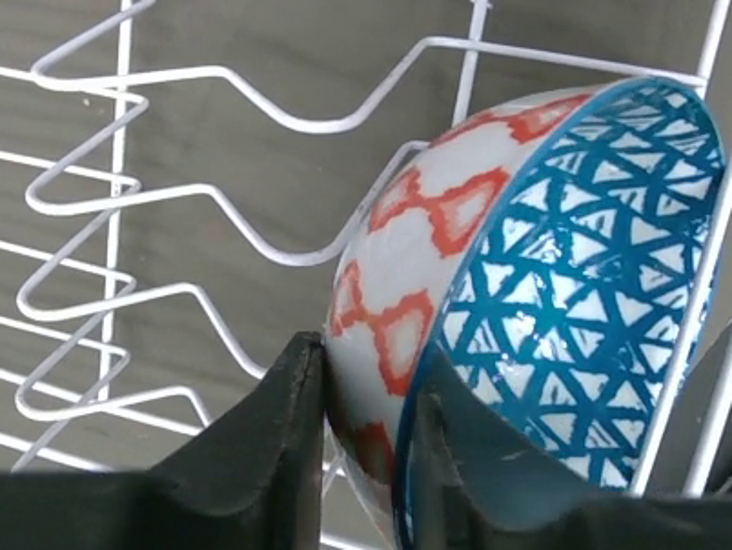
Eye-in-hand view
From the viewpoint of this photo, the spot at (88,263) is 266 millimeters away.
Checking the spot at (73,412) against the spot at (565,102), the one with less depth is the spot at (565,102).
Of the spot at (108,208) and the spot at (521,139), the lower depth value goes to the spot at (521,139).
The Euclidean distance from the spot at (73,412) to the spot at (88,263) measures 55 millimeters.
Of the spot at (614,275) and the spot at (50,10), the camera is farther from the spot at (50,10).
